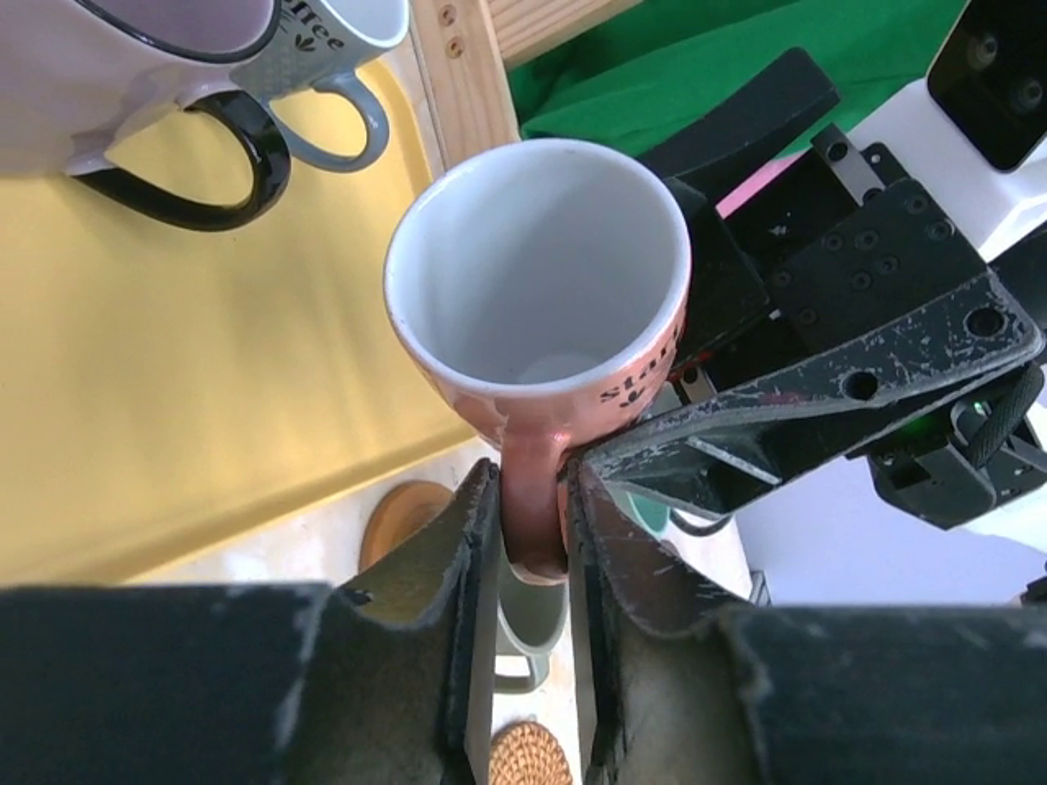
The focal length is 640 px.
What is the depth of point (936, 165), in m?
0.19
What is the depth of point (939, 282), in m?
0.18
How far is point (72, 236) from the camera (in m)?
0.20
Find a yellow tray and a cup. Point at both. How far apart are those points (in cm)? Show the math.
Yellow tray: at (205, 385), depth ~ 22.6 cm
Cup: at (540, 262), depth ~ 16.7 cm
Offset across the image ~ 12.3 cm
Depth offset = 22.6 - 16.7 = 5.9 cm
Distance = sqrt(offset across the image**2 + depth offset**2) = sqrt(12.3**2 + 5.9**2) = 13.6 cm
